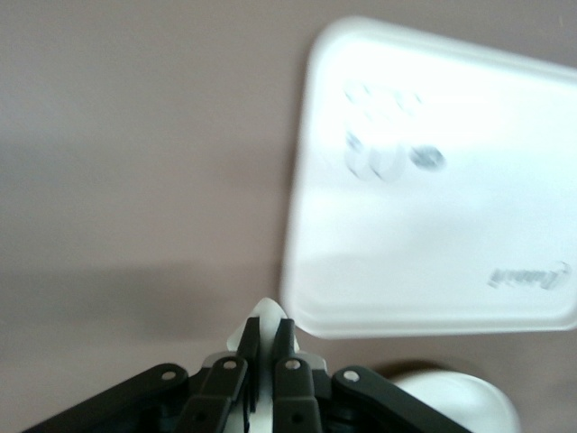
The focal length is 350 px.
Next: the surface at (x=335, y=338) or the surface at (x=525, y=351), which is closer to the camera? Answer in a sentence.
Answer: The surface at (x=335, y=338) is in front.
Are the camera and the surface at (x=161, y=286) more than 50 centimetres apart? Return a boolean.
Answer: false
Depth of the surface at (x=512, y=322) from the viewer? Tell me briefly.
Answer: Maybe 31.8 centimetres.
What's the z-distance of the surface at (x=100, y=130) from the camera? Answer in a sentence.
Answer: It's about 20.9 centimetres away.
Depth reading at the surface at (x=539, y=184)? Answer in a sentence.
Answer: It's about 29.3 centimetres away.
